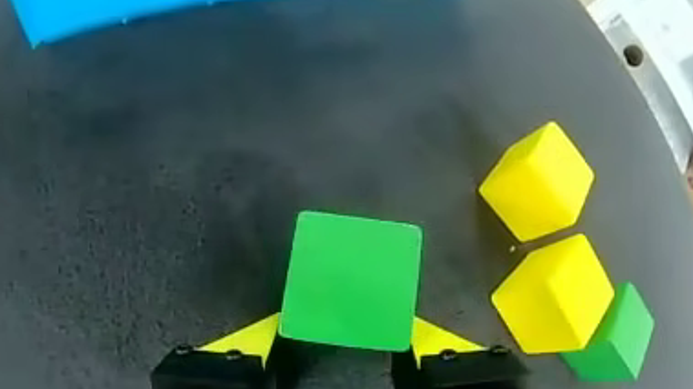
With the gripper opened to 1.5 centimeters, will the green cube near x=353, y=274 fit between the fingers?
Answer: no
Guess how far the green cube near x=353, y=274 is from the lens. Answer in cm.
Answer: 8.3 centimeters
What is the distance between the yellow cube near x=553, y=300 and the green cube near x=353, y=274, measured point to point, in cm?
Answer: 6.6 centimeters
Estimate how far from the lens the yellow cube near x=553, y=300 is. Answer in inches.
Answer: 4.1 inches
